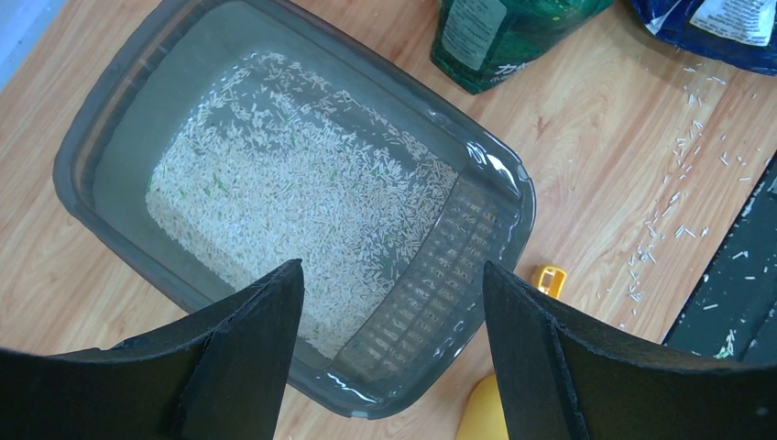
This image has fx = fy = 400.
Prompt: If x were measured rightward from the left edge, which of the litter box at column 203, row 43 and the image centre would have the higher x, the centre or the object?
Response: The centre

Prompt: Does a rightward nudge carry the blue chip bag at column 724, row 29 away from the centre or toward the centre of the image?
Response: Away from the centre

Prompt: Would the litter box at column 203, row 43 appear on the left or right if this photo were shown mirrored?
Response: Right

